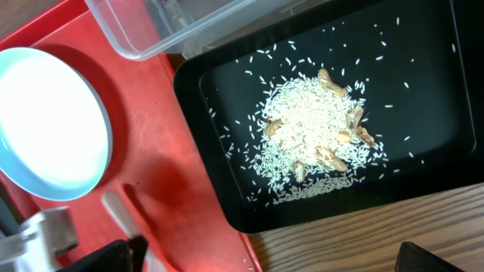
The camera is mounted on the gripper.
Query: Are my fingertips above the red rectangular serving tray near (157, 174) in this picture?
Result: no
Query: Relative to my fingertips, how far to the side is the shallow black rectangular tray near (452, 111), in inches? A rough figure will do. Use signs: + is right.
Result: 7
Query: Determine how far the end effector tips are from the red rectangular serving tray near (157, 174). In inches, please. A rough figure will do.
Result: 11
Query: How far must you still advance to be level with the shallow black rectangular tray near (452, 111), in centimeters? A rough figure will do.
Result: 18
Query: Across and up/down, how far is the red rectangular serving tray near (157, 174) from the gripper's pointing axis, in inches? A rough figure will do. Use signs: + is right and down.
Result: -5, 4
